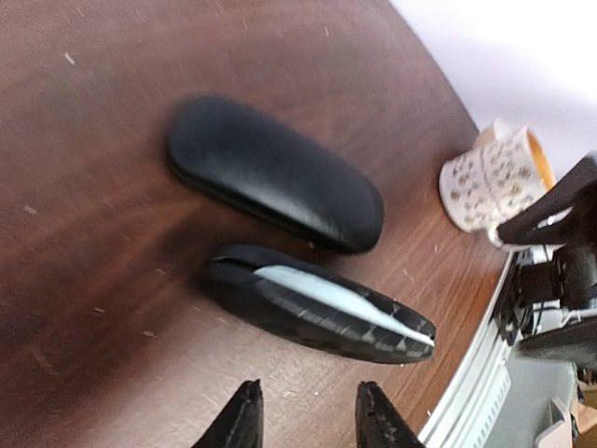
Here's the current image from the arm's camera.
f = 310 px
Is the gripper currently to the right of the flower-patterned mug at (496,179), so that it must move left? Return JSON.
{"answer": false}
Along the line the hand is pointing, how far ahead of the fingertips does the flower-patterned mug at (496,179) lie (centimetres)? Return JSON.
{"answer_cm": 20.7}
